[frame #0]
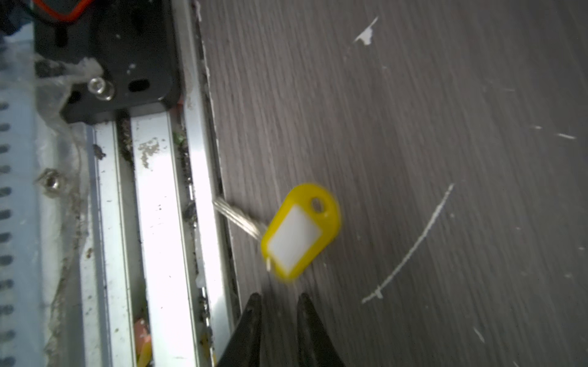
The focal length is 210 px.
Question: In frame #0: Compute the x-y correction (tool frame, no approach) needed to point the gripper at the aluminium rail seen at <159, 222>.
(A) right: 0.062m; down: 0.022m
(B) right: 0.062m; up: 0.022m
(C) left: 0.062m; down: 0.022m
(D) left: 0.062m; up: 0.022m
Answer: (D)

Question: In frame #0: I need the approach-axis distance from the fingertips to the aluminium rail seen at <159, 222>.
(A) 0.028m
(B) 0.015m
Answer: (A)

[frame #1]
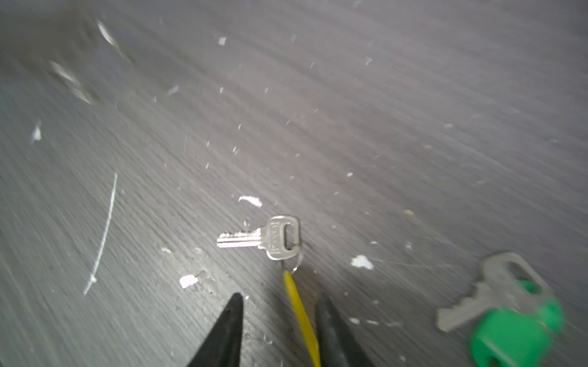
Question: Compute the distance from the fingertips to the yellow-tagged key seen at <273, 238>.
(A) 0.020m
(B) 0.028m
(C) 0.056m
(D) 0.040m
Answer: (D)

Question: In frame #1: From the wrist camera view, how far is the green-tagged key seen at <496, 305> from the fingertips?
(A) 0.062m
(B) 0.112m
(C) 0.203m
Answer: (B)

